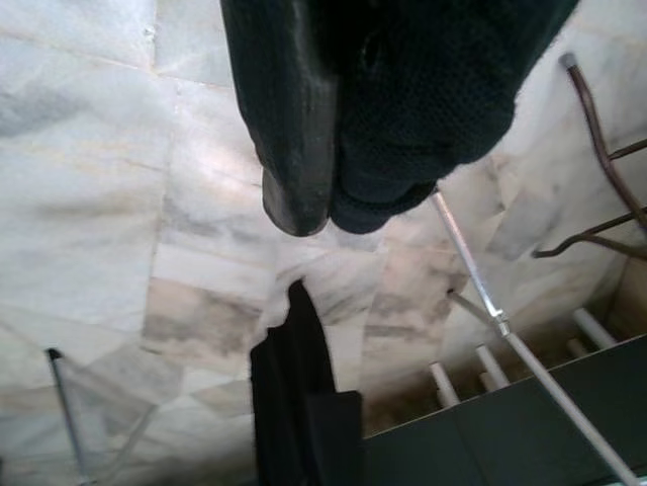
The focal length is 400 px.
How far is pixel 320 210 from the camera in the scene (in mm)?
82

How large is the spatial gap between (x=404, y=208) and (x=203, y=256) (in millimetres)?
907

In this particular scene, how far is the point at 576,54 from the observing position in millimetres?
810

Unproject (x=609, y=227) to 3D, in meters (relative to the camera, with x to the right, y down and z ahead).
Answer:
(0.703, -0.059, 0.985)

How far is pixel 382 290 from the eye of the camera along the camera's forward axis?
1179 mm

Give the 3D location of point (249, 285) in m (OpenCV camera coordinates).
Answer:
(-0.193, 0.087, 1.032)

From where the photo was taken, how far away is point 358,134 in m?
0.062

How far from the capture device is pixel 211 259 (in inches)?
37.41

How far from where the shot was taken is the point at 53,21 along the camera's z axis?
0.602m

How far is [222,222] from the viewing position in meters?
0.891

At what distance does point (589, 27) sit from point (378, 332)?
0.952 meters

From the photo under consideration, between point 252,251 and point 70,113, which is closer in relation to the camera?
point 70,113

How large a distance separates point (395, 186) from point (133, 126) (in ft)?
2.536

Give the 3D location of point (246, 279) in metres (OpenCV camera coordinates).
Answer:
(-0.198, 0.073, 1.019)

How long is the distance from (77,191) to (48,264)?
0.207 m

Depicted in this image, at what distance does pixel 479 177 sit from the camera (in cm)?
96.8

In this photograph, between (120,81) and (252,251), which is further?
(252,251)

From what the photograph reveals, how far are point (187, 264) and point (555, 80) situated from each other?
2.964 feet

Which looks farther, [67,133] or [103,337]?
[103,337]

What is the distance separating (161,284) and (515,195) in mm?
916

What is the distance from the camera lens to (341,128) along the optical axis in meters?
0.064
